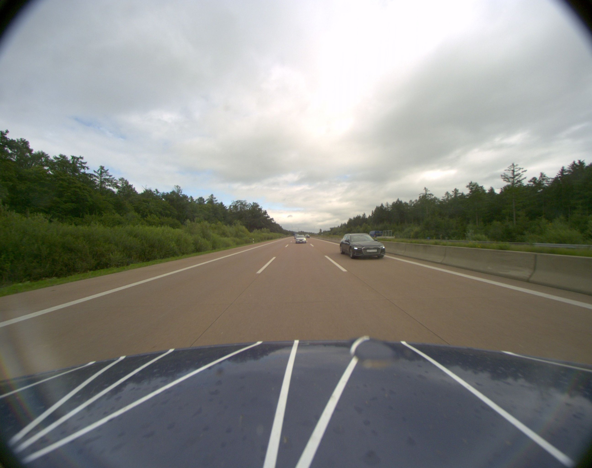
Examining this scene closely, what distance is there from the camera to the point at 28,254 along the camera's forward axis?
383 inches

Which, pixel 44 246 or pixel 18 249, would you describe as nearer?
pixel 18 249

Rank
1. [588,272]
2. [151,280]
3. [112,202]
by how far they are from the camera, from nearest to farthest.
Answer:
[588,272] < [151,280] < [112,202]

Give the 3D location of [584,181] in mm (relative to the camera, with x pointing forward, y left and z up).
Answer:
(68119, -94285, 17907)

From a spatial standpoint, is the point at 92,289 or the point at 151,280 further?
the point at 151,280

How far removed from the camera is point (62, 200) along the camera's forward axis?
55.0 m

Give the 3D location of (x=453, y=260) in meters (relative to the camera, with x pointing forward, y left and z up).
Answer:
(8.83, -6.62, -1.02)

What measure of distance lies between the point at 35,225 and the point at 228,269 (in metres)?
10.8

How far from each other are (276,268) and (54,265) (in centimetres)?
1162

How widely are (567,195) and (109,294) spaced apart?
123 metres

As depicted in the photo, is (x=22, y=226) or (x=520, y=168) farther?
(x=520, y=168)

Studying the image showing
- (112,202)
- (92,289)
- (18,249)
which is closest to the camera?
(92,289)

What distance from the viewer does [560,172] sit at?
76.7 m

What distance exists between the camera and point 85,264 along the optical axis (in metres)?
12.4

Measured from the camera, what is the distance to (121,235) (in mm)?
15138

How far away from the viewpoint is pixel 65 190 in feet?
186

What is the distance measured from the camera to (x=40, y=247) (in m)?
9.92

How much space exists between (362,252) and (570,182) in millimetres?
107927

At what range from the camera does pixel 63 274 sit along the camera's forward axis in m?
10.9

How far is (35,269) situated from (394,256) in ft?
63.1

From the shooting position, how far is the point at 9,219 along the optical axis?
11.2m

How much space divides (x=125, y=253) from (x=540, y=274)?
21.0 m

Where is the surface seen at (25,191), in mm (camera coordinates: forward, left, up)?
(50115, 65525, 10696)
